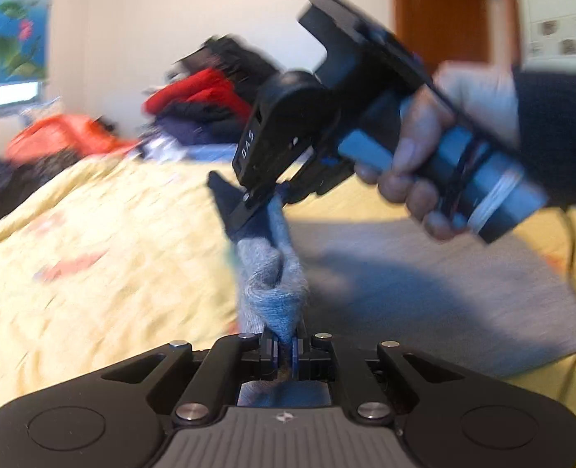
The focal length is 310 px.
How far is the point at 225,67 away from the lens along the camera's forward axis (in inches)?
64.31

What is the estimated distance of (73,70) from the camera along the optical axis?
1927 mm

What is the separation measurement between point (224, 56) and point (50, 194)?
5.064 ft

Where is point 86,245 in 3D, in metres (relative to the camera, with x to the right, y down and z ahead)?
(-0.257, 0.013, 0.335)

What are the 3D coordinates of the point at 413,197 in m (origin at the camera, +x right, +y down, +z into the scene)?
(0.070, -0.021, 0.161)

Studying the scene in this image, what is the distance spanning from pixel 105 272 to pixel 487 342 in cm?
35.8

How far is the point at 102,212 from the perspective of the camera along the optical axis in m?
0.435

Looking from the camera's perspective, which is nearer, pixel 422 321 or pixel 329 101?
pixel 329 101

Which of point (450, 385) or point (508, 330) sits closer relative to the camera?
point (450, 385)

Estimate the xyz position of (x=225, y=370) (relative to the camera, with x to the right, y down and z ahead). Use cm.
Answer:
(-1.7, 3.7, 7.6)

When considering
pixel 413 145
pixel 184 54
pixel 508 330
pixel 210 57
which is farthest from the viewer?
pixel 184 54

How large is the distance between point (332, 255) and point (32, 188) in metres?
0.662

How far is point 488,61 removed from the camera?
189.3cm

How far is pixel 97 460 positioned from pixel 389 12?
104.77 inches

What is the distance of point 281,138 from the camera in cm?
17.8

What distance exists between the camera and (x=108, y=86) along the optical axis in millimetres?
2165

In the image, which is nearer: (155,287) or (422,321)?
(422,321)

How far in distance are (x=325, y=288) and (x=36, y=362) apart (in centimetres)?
25.3

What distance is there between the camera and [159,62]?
2089 millimetres

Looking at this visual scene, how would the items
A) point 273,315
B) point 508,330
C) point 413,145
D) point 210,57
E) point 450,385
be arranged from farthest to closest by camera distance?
1. point 210,57
2. point 508,330
3. point 413,145
4. point 273,315
5. point 450,385

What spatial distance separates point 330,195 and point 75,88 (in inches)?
108.49

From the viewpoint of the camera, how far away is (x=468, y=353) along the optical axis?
187 mm

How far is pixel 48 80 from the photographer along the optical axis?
1683 millimetres
